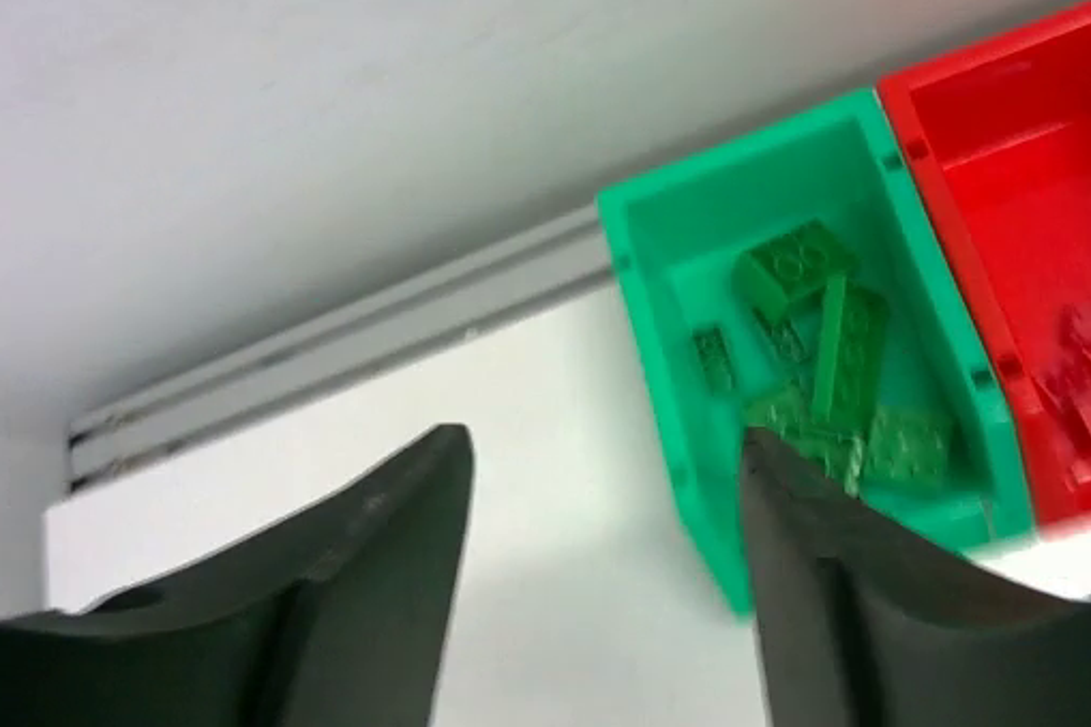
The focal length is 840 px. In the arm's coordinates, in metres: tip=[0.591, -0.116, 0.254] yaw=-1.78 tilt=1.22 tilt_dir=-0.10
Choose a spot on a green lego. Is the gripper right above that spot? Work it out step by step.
Green lego: pixel (783, 273)
Going straight down, the gripper lands at: (785, 546)
Gap right in the picture ≈ 0.011 m
Gap up in the picture ≈ 0.114 m
Picture right, in the arm's axes = (cos(yaw), sin(yaw)) = (cos(-1.78), sin(-1.78)) = (-0.208, -0.978)
Picture up, in the arm's axes = (-sin(yaw), cos(yaw)) = (0.978, -0.208)
Move = gap right × picture right + gap up × picture up = 0.011 × (-0.208, -0.978) + 0.114 × (0.978, -0.208) = (0.109, -0.034) m
Target = tip + move = (0.591, -0.116) + (0.109, -0.034) = (0.700, -0.150) m
Length of the move = √(0.109² + (-0.034)²) = 0.114 m
Lined up (within 0.02 m)? 0.114 ≥ 0.02, so no
